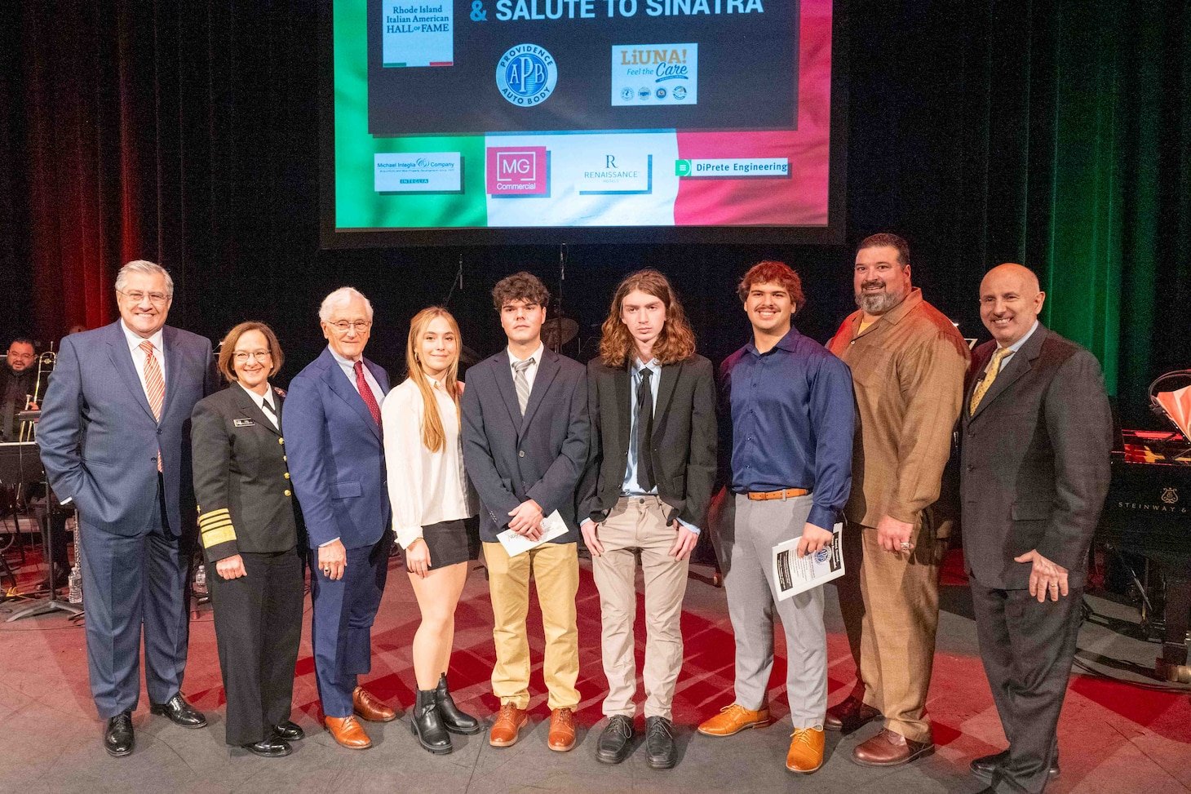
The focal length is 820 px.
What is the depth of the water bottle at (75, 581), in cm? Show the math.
Opposite edges: (75, 564), (75, 603)
Physical size ≈ 21.0 cm
Apparent size = 603 - 564 = 39 px
Distance from the camera = focal length · physical size / apparent size = 820 · 21.0 / 39 = 441.5 cm
